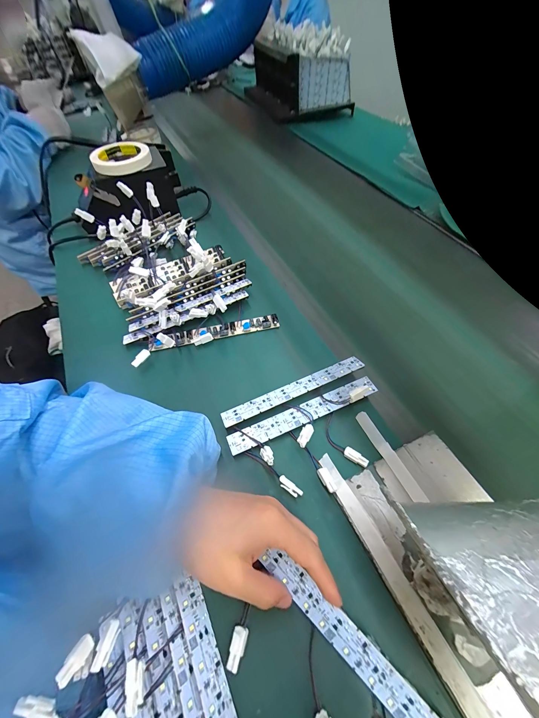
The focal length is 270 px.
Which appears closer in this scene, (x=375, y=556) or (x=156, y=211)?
(x=375, y=556)

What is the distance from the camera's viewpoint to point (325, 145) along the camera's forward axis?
1050 mm

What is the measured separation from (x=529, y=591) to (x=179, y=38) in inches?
45.99

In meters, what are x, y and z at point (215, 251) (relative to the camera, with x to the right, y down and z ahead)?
(-0.099, -0.195, 0.489)

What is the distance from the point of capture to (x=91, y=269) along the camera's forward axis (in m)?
0.503

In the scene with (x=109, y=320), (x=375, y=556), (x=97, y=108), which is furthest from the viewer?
(x=97, y=108)

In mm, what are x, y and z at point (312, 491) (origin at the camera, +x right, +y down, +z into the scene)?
(45, 140, 285)

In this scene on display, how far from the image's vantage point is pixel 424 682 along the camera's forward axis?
0.212m

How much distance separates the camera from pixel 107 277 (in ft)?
1.567

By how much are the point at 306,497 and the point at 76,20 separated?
150.5 cm

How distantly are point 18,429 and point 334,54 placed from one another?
50.18 inches

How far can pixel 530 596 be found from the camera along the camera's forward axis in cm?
11.7

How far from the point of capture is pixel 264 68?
100.2cm

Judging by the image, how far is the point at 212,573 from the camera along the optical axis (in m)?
0.201

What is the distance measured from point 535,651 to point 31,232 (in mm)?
1207

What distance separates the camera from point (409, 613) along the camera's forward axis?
0.752 ft

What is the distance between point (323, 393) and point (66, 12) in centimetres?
150.2

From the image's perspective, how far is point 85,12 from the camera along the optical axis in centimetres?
83.2

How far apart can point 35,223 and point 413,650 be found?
1200 mm

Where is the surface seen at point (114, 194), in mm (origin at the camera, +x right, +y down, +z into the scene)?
(-282, -300, 489)

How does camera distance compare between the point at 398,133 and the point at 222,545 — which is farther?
the point at 398,133

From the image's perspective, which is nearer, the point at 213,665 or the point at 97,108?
the point at 213,665

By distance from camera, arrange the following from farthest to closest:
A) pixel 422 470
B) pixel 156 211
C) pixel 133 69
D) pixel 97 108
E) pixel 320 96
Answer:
pixel 97 108 > pixel 320 96 > pixel 133 69 > pixel 156 211 > pixel 422 470
